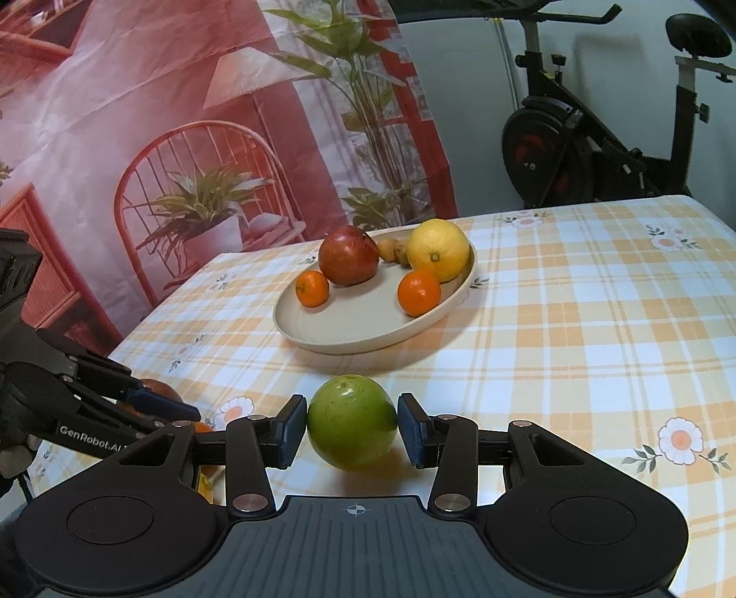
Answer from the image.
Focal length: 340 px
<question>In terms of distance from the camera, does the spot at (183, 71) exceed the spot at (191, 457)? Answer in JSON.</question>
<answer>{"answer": true}</answer>
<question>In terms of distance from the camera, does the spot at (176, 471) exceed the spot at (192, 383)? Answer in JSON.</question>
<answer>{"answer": false}</answer>
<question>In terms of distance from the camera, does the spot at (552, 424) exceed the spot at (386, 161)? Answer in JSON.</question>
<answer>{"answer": false}</answer>
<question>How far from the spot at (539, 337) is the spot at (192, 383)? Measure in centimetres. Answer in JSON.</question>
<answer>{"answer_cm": 32.3}</answer>
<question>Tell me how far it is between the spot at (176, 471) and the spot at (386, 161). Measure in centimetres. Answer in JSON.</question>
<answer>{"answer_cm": 95.3}</answer>
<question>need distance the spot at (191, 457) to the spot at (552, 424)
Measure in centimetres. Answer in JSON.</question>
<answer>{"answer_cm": 17.4}</answer>
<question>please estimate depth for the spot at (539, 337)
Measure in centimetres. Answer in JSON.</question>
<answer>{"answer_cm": 21.3}</answer>
